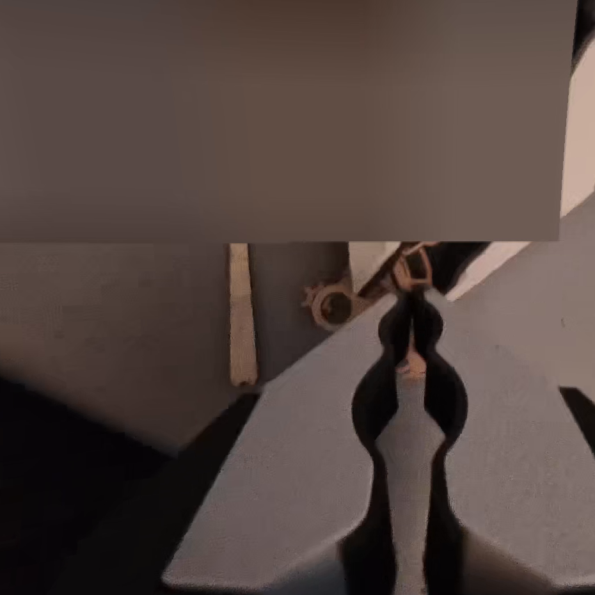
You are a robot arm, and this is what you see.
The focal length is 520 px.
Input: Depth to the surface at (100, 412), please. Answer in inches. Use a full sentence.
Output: Looking through the camera, the surface at (100, 412) is about 7.2 inches away.
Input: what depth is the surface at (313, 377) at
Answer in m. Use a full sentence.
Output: The surface at (313, 377) lies at roughly 0.100 meters from the camera.
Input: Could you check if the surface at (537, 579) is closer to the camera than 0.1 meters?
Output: Yes
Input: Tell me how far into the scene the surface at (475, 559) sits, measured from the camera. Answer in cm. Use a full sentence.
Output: The surface at (475, 559) is at a depth of 6.3 centimeters.
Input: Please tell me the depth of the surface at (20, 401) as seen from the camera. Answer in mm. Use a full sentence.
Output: In camera coordinates, the surface at (20, 401) has a depth of 174 millimeters.
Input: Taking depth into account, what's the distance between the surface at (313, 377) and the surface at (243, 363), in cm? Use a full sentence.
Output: The surface at (243, 363) lies at a distance from the surface at (313, 377) of about 7.8 centimeters.
